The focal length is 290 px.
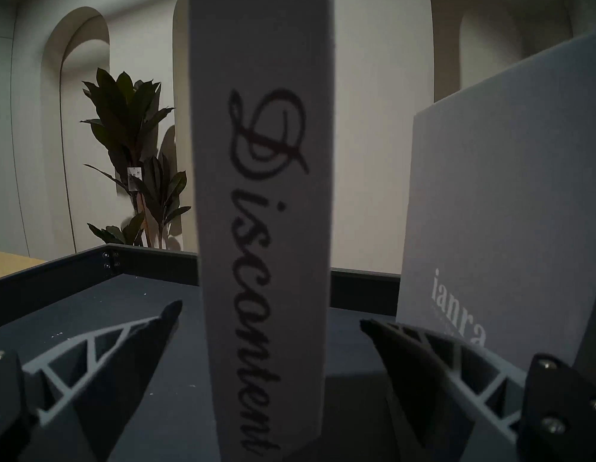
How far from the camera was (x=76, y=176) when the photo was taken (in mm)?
2024

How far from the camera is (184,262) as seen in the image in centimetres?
44.8

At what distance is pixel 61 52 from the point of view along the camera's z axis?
1823 mm

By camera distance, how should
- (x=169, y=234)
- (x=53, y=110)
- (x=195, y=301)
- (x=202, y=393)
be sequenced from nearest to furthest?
(x=202, y=393) → (x=195, y=301) → (x=169, y=234) → (x=53, y=110)

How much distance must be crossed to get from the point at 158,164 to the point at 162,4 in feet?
2.977

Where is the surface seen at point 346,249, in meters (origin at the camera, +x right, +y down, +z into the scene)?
(0.239, 0.092, 1.435)

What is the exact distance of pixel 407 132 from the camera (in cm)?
125.4

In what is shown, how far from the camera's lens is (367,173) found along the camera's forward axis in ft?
4.375

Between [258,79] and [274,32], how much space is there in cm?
1.3

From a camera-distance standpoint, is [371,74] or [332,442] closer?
[332,442]

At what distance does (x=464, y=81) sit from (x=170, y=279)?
1.538 m

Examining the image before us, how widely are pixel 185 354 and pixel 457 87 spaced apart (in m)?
1.589

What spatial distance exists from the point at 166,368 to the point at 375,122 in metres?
1.277

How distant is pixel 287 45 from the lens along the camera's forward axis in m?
0.068

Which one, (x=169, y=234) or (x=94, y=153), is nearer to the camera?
(x=169, y=234)

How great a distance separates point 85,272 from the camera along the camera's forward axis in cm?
44.1

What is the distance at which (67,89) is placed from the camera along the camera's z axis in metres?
1.900

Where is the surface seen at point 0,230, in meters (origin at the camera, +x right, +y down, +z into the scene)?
(-2.393, -0.018, 1.853)

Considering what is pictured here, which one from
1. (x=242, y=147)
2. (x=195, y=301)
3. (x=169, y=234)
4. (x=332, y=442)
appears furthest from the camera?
(x=169, y=234)

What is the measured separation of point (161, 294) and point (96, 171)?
205.9 cm

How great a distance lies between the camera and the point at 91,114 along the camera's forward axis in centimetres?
187.4

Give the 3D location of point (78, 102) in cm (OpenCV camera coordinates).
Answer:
(-163.7, -98.4, 189.0)

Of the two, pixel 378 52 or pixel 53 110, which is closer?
pixel 378 52
